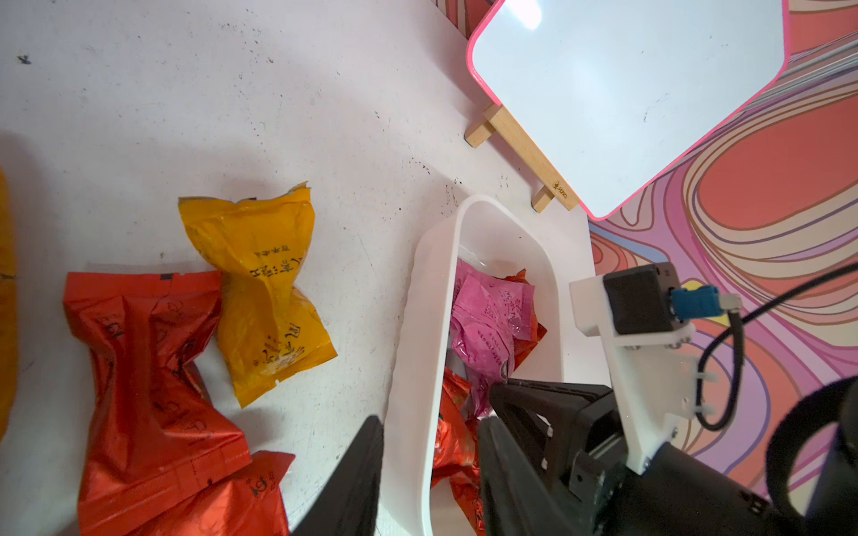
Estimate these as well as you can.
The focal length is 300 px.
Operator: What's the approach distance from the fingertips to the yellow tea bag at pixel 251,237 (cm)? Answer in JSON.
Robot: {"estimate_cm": 6.4}
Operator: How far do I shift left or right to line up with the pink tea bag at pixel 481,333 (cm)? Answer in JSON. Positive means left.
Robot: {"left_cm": -4.1}
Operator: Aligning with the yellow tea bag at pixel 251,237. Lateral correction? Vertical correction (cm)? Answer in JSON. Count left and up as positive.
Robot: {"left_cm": 8.1, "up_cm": 3.7}
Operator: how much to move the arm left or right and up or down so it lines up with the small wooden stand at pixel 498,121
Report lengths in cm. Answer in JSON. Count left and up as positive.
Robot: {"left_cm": -7.5, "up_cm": 7.0}
